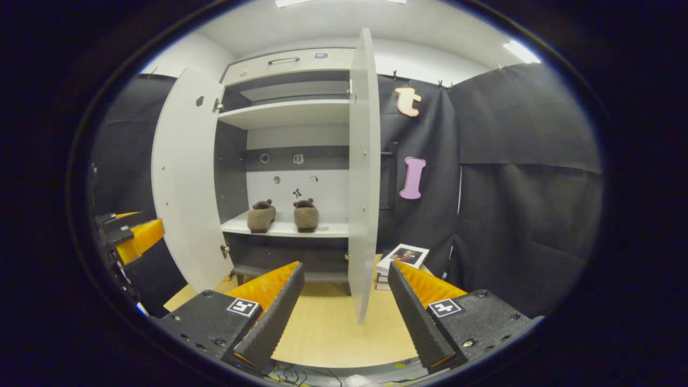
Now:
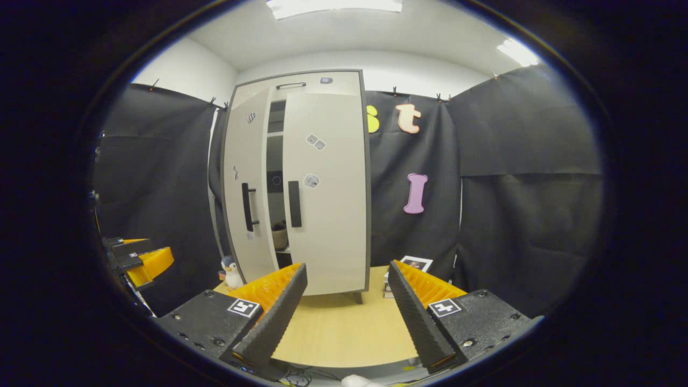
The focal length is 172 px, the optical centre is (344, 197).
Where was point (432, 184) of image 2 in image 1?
[430, 169]
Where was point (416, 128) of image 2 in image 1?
[415, 111]
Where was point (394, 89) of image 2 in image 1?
[394, 73]
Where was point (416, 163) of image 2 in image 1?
[415, 147]
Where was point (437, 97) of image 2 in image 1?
[439, 83]
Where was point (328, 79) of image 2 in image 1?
[323, 55]
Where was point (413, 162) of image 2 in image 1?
[411, 145]
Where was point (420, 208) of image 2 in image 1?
[417, 194]
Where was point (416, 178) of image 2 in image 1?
[414, 162]
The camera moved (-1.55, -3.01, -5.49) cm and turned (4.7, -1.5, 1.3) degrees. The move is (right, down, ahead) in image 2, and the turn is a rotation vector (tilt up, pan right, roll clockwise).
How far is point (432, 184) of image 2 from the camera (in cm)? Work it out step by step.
Match in image 1: (430, 169)
Lens distortion: too large to triangulate
Estimated depth ~ 105.3 cm
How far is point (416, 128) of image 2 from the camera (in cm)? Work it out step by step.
Match in image 1: (415, 111)
Lens distortion: too large to triangulate
Estimated depth ~ 106.0 cm
